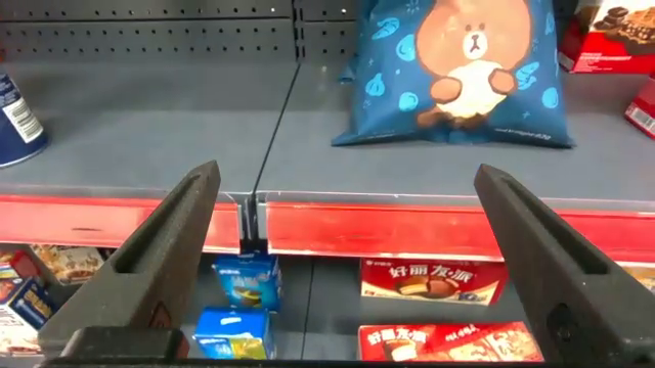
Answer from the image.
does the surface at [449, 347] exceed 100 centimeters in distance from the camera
no
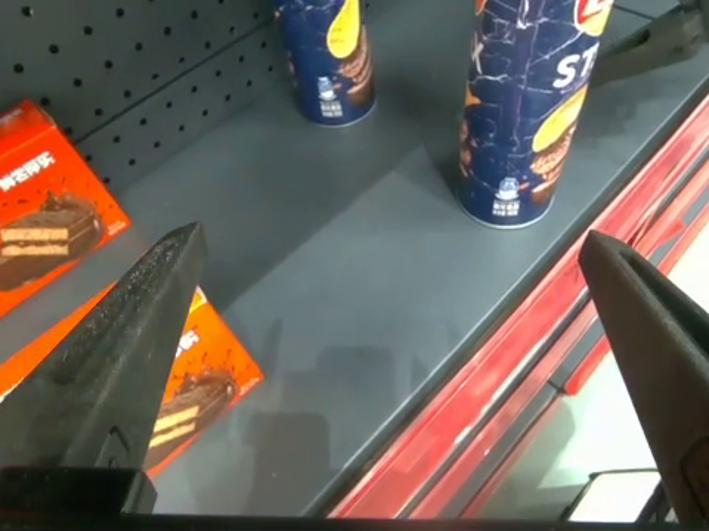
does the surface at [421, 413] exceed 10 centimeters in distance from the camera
yes
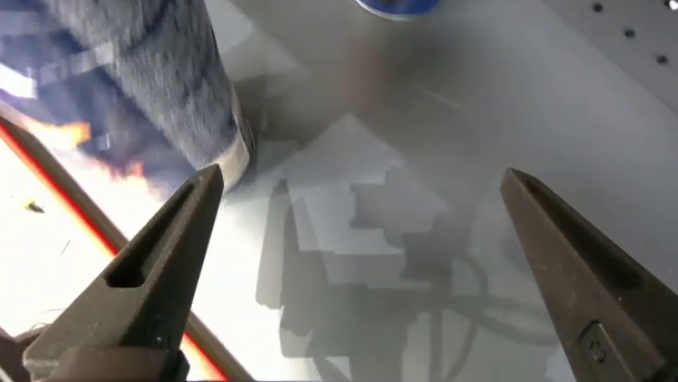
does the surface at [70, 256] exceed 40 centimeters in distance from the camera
no
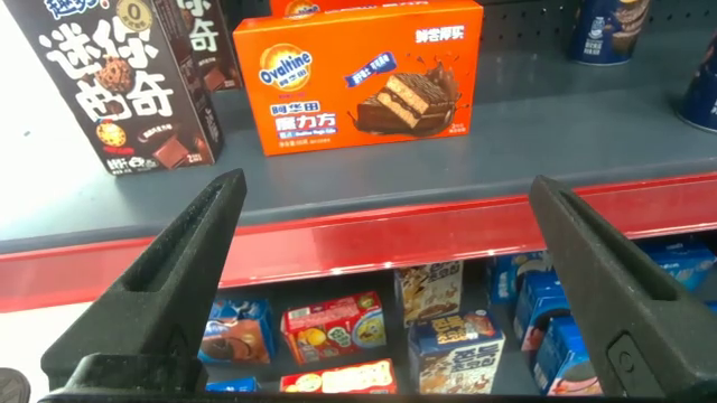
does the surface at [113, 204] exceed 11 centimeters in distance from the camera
yes
